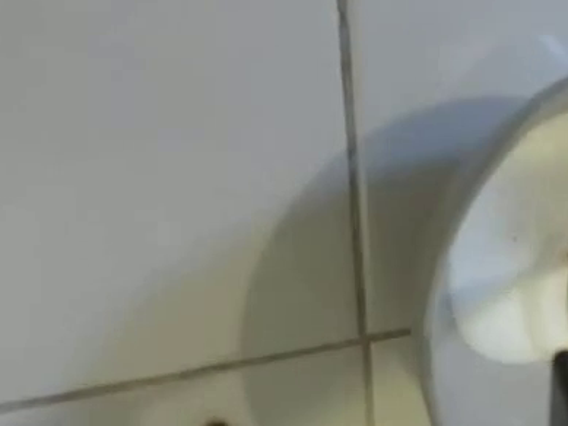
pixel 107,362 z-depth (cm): 28
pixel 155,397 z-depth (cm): 29
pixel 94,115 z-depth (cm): 27
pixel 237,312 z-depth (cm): 29
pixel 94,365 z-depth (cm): 28
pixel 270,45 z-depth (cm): 27
